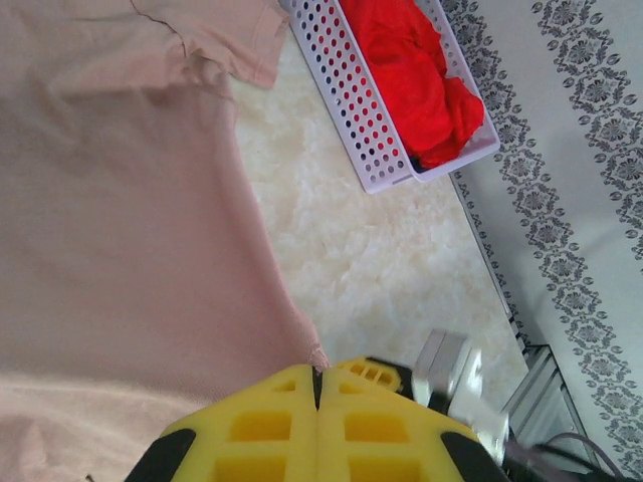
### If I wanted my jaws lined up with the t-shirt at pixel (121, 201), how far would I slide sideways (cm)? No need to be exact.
16 cm to the left.

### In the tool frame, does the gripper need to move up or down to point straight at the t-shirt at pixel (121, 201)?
Down.

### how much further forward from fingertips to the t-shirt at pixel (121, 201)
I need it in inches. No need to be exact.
About 9 in.

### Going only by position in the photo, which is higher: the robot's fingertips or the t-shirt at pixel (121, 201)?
The t-shirt at pixel (121, 201).

